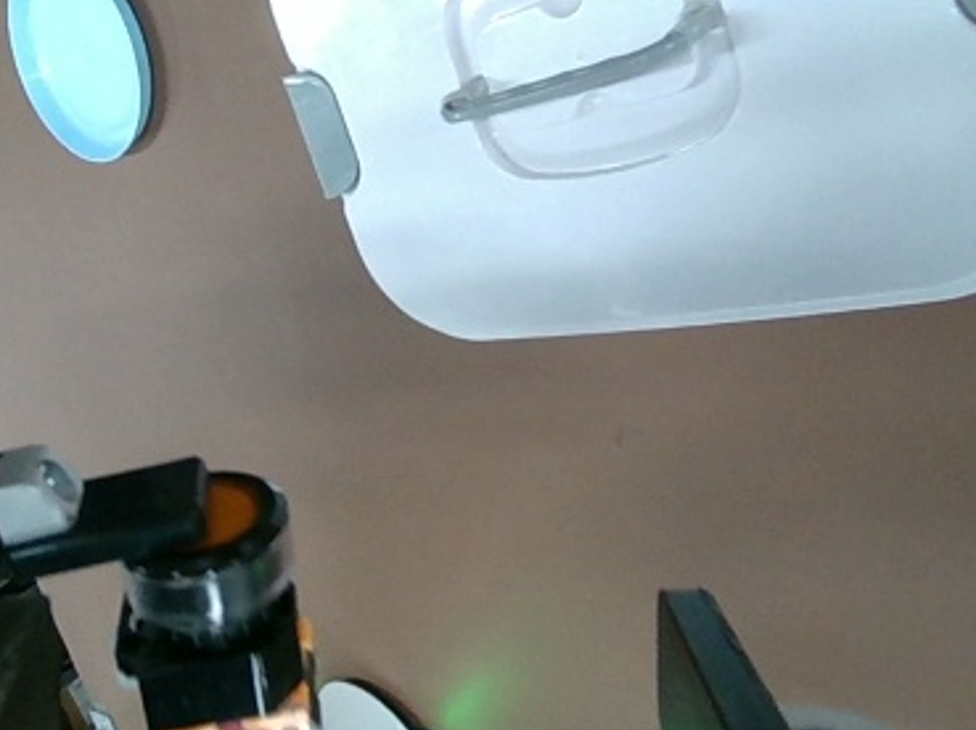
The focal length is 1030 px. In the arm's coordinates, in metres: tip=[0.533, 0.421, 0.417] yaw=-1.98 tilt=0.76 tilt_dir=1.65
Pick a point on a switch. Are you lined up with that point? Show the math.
Switch: pixel (210, 583)
Where the gripper would land, going straight down: (886, 151)
Gap right in the image ~ -0.136 m
Gap up in the image ~ -0.128 m
Image right, in the arm's axes = (cos(yaw), sin(yaw)) = (cos(-1.98), sin(-1.98)) = (-0.398, -0.917)
Image up, in the arm's axes = (-sin(yaw), cos(yaw)) = (0.917, -0.398)
Move = gap right * image right + gap up * image up = -0.136 * (-0.398, -0.917) + (-0.128) * (0.917, -0.398) = (-0.063, 0.176) m
Goal = tip + move = (0.533, 0.421) + (-0.063, 0.176) = (0.470, 0.597) m
Length of the move = sqrt((-0.063)**2 + 0.176**2) = 0.187 m
Lined up (within 0.02 m)? 0.187 >= 0.02, so no
